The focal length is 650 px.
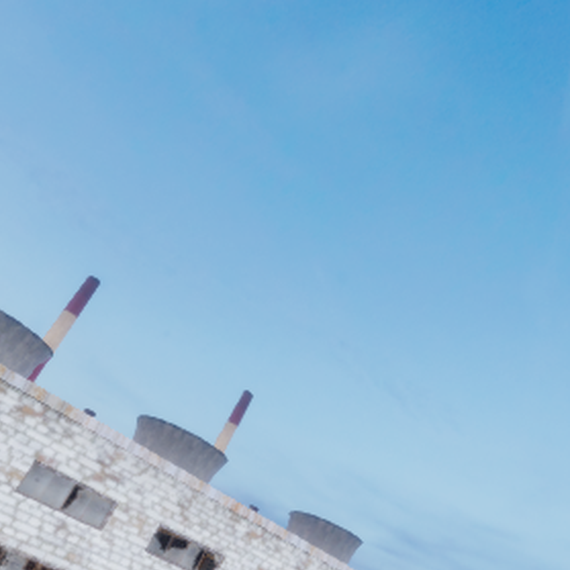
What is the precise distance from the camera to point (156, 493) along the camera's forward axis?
895 inches

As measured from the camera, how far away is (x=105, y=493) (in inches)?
860

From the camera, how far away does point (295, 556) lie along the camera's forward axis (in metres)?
25.3

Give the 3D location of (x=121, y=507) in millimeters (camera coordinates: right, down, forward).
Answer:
(-5275, 7553, 22022)

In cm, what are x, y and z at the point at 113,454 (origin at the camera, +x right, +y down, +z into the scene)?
(-544, 579, 2223)

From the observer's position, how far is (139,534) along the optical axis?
22148 millimetres

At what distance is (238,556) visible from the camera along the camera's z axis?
941 inches

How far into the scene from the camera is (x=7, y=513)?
2025cm

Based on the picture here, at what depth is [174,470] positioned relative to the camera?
2297 cm

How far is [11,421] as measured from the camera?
20.9 m

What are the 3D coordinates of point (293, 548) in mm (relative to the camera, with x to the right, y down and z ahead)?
(284, 10741, 25272)

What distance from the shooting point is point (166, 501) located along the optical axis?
22.9m
